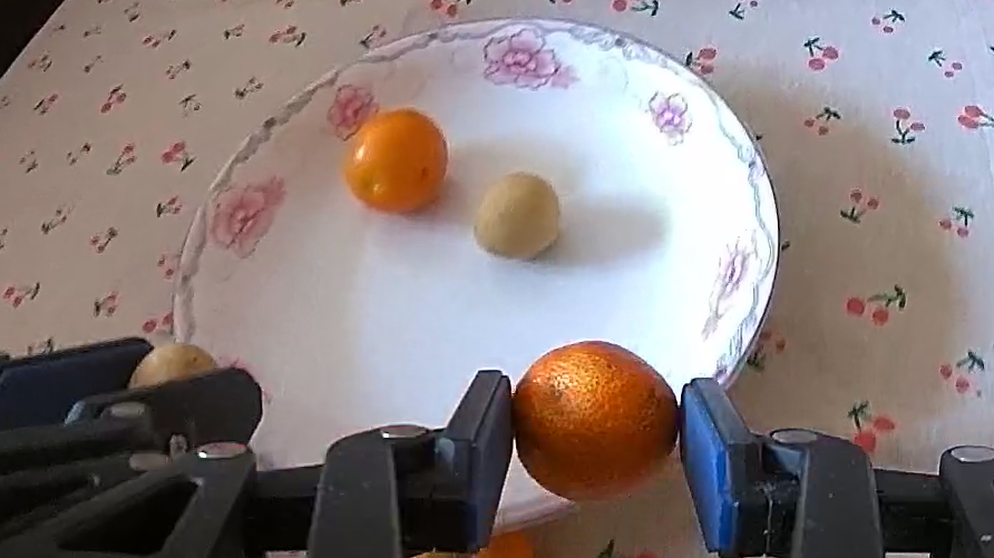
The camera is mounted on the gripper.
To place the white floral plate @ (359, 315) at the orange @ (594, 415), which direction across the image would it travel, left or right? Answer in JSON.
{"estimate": "right"}

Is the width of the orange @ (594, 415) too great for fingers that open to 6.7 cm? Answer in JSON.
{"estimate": false}

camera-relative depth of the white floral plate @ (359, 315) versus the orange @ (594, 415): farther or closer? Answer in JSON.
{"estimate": "farther"}

